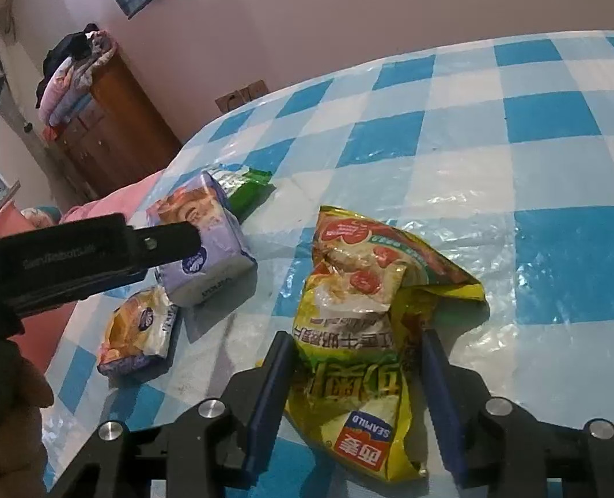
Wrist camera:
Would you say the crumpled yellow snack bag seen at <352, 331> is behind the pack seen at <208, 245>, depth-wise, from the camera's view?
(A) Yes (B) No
B
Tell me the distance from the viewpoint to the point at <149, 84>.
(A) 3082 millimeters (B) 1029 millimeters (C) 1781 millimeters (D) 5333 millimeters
C
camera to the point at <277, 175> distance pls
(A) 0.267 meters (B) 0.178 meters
A
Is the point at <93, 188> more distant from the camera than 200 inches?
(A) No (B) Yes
A
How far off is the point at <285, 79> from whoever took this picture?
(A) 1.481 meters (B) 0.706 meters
A
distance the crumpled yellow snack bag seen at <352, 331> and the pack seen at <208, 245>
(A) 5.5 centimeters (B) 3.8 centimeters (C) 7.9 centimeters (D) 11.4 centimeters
D
